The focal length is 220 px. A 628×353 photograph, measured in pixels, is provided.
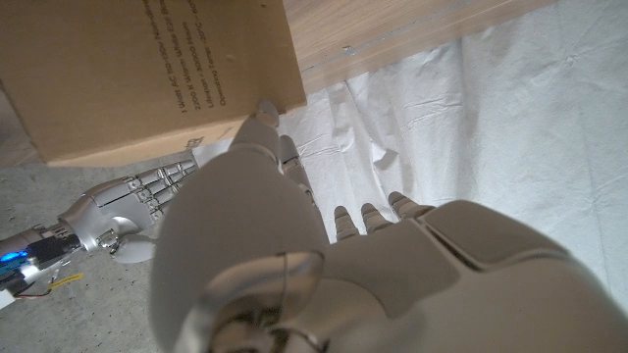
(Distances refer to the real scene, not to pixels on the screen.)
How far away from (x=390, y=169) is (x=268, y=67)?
0.632 m

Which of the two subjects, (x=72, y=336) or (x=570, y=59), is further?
(x=72, y=336)

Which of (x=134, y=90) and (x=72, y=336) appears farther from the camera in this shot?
(x=72, y=336)

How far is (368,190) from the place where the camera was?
0.752 meters

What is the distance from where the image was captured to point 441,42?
532mm

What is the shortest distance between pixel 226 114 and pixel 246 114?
0.55 inches

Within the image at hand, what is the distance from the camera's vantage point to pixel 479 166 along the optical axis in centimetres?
62.0

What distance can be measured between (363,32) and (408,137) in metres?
0.435

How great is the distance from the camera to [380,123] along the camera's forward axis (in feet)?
2.336

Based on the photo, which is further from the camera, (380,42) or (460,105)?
(460,105)

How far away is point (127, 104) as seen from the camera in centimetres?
11.9

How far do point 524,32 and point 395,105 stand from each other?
30.7cm

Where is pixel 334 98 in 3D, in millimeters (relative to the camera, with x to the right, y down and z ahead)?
(65, -281, 746)

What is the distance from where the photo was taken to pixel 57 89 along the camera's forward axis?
0.104 meters

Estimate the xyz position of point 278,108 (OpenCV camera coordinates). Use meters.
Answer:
(-0.028, -0.056, 0.166)

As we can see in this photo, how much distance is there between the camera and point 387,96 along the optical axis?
683mm

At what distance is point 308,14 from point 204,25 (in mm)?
134

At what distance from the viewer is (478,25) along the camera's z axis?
1.562ft

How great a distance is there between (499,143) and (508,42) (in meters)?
0.224

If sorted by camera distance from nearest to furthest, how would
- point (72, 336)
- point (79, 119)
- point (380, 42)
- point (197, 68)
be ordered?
point (79, 119) < point (197, 68) < point (380, 42) < point (72, 336)

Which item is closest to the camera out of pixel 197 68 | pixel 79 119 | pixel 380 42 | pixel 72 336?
pixel 79 119

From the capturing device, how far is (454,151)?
2.119ft

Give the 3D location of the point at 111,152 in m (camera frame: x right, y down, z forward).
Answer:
(-0.115, -0.018, 0.123)
